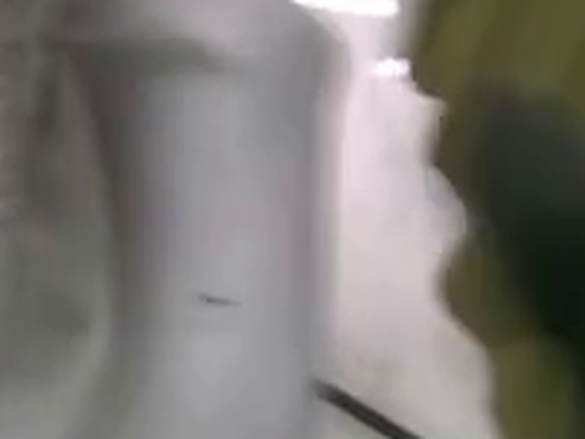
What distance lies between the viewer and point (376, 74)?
1.399 metres

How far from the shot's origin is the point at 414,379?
1148 millimetres

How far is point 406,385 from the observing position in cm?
114.3

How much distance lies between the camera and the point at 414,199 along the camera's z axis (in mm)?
1285
